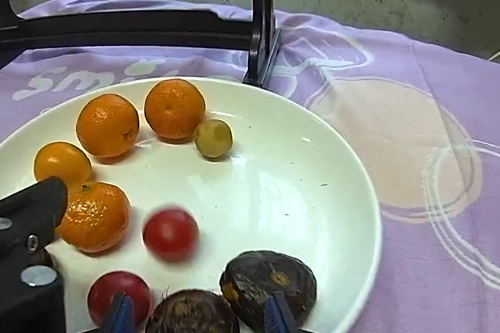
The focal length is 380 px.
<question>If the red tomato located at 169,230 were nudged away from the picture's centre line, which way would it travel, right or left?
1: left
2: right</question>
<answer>1</answer>
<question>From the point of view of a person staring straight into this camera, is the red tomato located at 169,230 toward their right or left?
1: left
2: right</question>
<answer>2</answer>
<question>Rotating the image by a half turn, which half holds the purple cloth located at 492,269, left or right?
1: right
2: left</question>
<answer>2</answer>
